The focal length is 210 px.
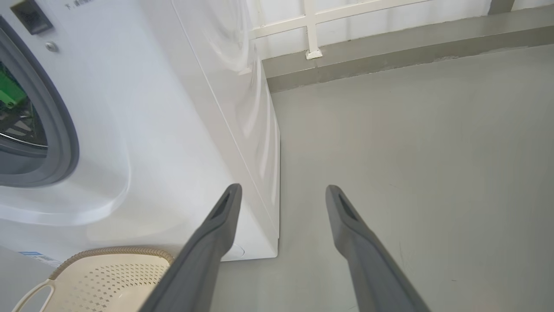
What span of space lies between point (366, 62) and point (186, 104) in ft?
2.901

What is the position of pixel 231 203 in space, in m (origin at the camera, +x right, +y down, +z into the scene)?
(-0.019, 0.020, 0.089)

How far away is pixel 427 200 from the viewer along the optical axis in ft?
1.413

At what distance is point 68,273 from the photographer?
373 mm

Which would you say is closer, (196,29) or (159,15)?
(159,15)

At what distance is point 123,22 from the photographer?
0.440ft

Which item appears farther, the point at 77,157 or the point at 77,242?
the point at 77,242

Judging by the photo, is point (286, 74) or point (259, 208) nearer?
point (259, 208)

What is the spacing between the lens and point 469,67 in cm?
76.5

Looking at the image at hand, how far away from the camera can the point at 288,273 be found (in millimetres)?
393

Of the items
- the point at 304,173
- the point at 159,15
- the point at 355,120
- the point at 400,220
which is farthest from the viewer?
the point at 355,120

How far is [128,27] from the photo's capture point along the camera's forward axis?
0.136 meters

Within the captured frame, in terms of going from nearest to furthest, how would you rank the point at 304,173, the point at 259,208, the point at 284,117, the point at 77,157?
the point at 77,157
the point at 259,208
the point at 304,173
the point at 284,117

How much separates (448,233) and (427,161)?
0.618 ft

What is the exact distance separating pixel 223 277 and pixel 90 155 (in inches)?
12.60

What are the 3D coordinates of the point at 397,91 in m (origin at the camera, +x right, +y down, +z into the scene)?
(0.440, -0.232, 0.761)

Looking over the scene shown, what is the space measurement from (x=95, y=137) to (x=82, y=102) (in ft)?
0.140

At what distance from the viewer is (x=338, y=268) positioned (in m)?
0.378

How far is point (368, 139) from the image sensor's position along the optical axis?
61.2 centimetres

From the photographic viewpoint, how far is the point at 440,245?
0.364 meters

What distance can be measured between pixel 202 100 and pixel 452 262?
0.452m

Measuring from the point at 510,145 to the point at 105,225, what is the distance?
83.7 cm

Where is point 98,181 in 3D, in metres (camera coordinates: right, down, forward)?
(-0.233, 0.035, 0.271)
